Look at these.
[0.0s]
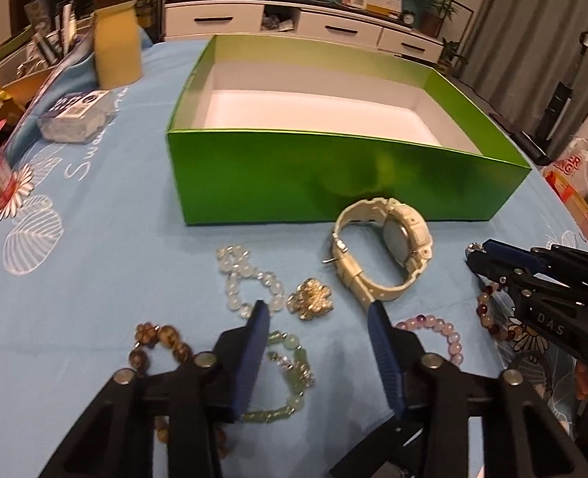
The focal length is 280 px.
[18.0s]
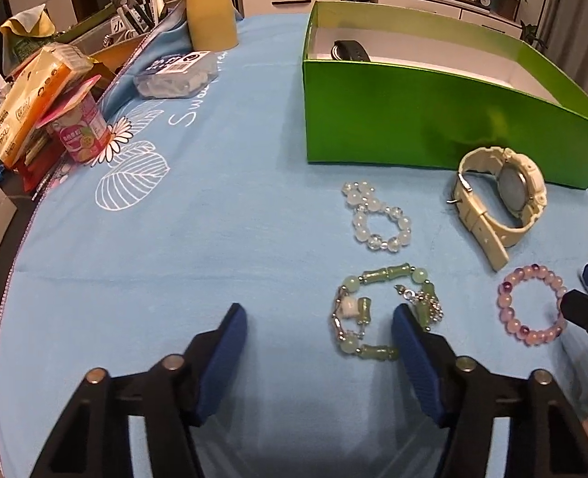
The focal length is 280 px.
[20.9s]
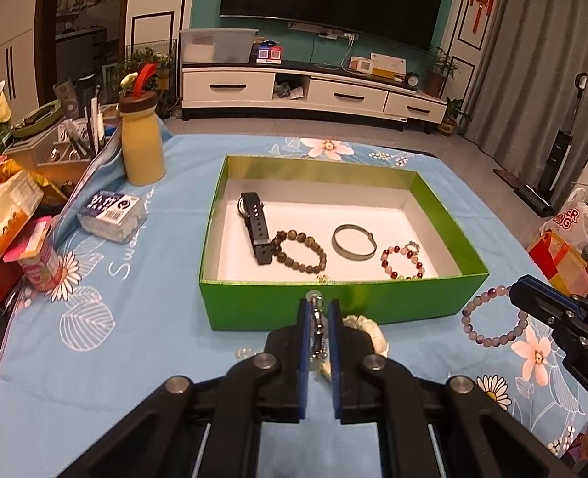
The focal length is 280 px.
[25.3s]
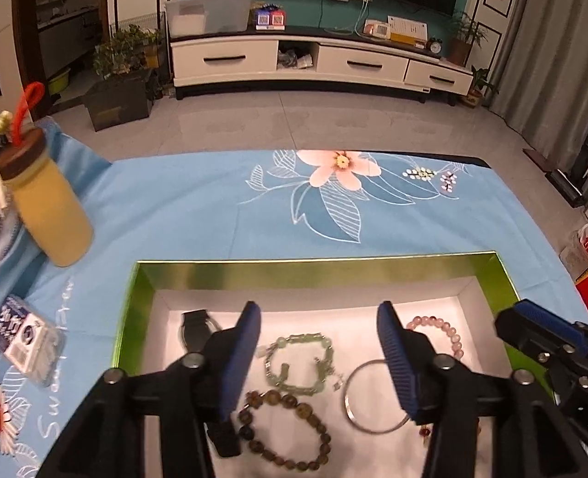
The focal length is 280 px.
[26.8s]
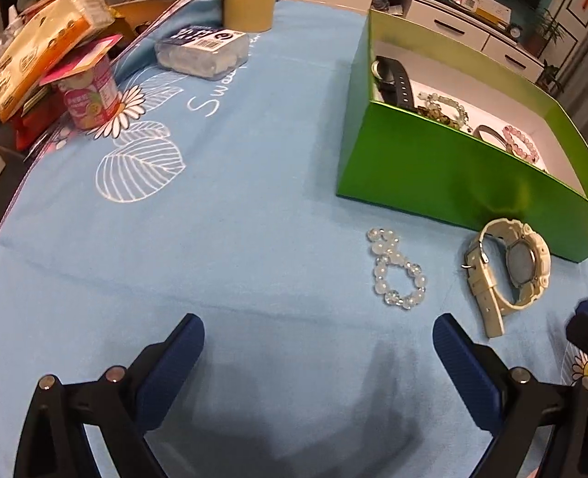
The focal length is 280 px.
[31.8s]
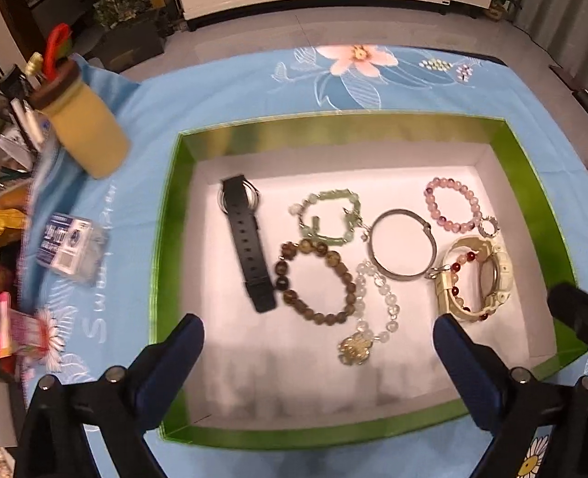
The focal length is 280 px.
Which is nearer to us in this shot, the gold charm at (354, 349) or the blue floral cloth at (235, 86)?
the gold charm

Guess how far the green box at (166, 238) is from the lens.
about 16.7 cm

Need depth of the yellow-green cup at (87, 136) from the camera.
about 23.0 cm

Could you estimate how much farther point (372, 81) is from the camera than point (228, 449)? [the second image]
about 2.9 cm

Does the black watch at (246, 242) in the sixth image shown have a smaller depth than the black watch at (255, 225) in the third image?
yes

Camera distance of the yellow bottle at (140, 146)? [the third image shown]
about 36.5 cm

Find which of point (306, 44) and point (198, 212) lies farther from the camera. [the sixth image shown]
point (306, 44)

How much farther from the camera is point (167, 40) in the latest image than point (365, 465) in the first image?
117.5 cm

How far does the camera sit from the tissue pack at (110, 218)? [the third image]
about 29.6 cm

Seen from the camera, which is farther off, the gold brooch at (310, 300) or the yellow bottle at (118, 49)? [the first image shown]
the yellow bottle

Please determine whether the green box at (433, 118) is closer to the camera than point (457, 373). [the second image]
no

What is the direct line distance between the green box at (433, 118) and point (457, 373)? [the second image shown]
about 13.9 cm

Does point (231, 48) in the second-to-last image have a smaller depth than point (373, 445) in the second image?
no

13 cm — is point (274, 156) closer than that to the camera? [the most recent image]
no

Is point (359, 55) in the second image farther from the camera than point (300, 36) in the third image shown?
no

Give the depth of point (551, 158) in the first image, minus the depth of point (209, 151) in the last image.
120.0 cm

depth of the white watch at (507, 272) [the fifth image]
about 16.6 cm

